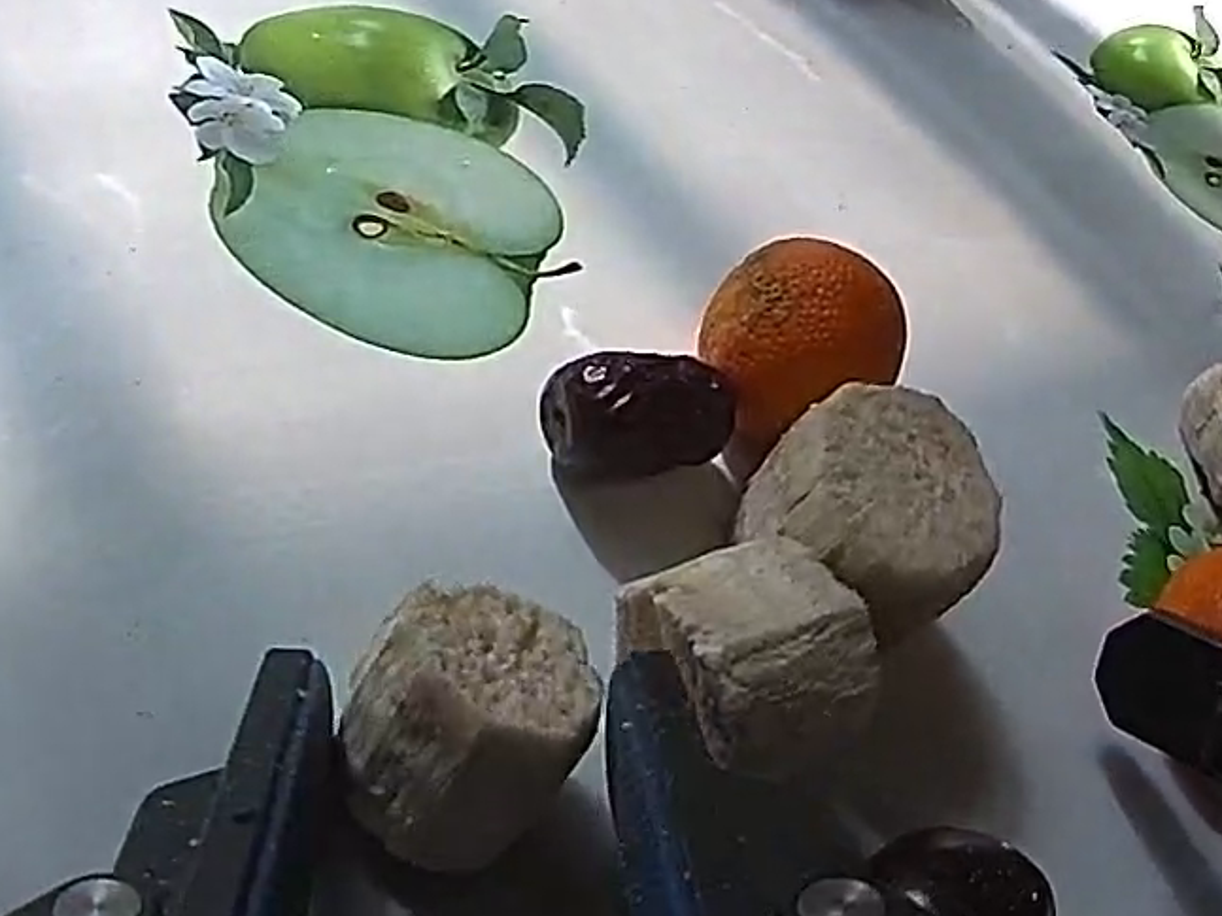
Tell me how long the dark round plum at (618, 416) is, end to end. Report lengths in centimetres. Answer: Maybe 2.7 cm.
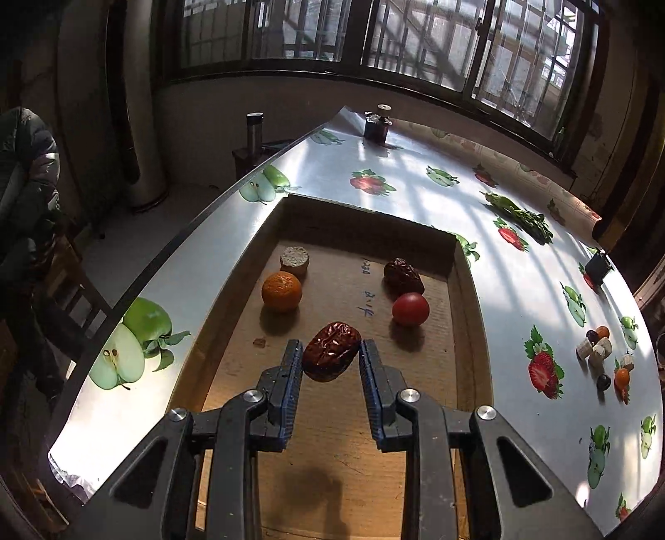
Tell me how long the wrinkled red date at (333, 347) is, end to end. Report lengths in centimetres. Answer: Maybe 3.1 cm.
